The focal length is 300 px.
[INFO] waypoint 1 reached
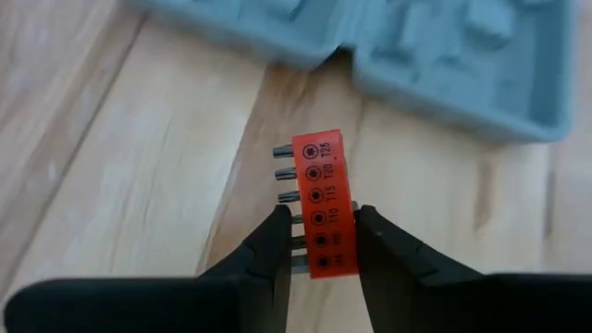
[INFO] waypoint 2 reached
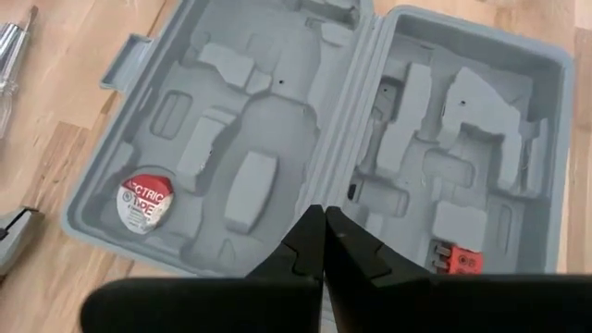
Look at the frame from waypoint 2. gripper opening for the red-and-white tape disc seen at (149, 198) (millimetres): 32
